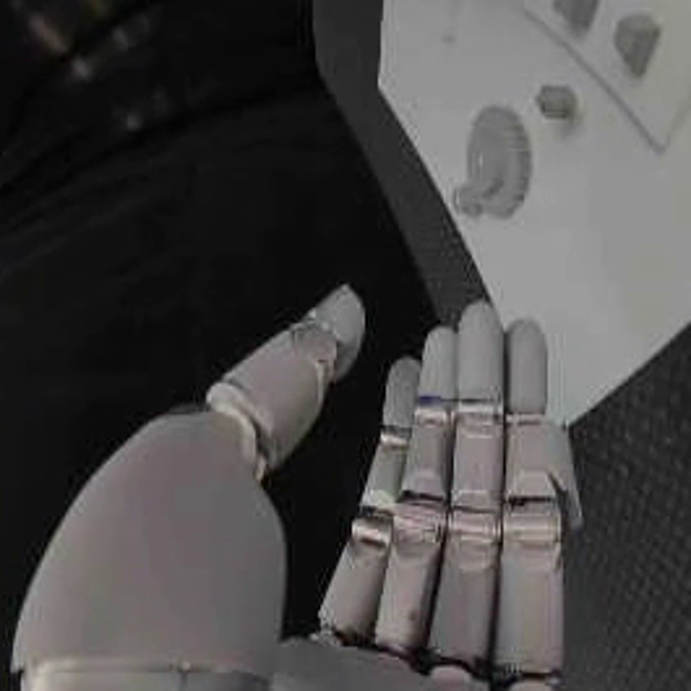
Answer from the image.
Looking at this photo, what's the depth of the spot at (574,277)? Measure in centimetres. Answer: About 19.6 centimeters from the camera.
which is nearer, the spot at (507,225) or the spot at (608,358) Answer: That's the spot at (608,358).
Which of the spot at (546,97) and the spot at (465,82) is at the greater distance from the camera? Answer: The farther one is the spot at (465,82).
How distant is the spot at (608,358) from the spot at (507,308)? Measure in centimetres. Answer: They're about 11.1 centimeters apart.
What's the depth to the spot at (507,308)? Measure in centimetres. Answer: Roughly 28.2 centimeters from the viewpoint.
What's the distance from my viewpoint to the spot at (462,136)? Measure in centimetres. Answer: It's about 28.8 centimeters away.
